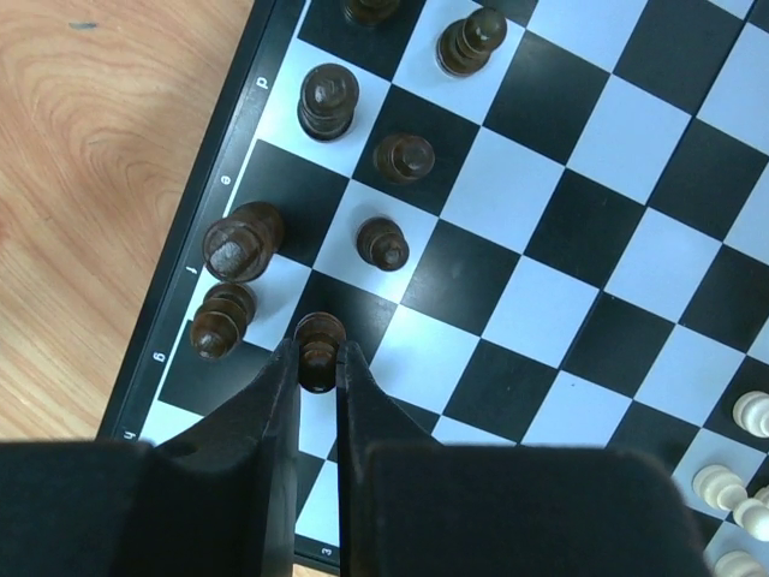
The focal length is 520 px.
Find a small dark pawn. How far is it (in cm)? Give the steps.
Pixel: (225, 313)
Opposite edges: (198, 309), (244, 332)
Size in pixels = √((244 - 198)² + (332 - 309)²) = 51 px
True size ≈ 1.4 cm
Distance from the camera = focal length · true size / size in pixels = 520 · 1.4 / 51 = 14.3 cm
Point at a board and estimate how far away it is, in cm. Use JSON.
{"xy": [625, 210], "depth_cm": 17.3}
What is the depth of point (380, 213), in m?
0.167
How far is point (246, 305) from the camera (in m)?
0.162
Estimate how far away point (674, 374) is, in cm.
18.8
